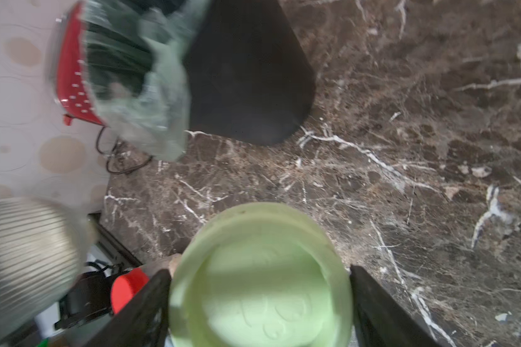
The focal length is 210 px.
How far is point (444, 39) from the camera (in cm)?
27.6
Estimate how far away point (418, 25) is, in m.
0.291
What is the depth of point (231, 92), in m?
0.197
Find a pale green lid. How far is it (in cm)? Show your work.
Location: (260, 290)
Edges: (174, 275), (347, 275)
Apparent span = 347 - 174 = 173 px
True span ≈ 7.3 cm
Distance = focal length · true span / apparent span = 210 · 7.3 / 173 = 8.9 cm
